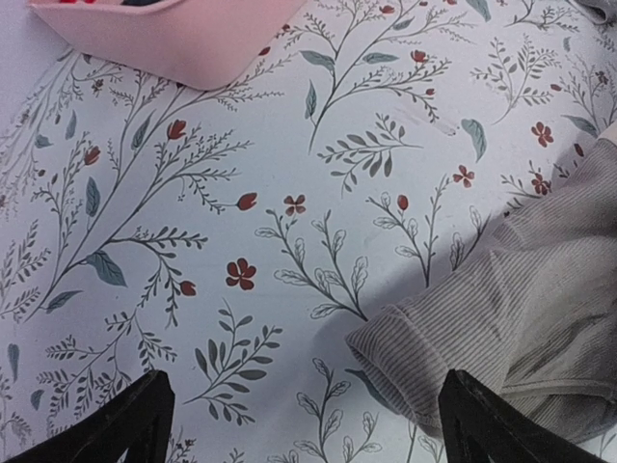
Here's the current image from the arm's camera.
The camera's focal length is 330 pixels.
If I flick the pink divided tray seen at x=198, y=43 sideways toward whichever left-or-right border of the image is closest, does it go left or right?

left

If I push the ribbed grey cloth seen at x=523, y=317 from its right side, will it move away from the centre or toward the centre of the photo?

toward the centre

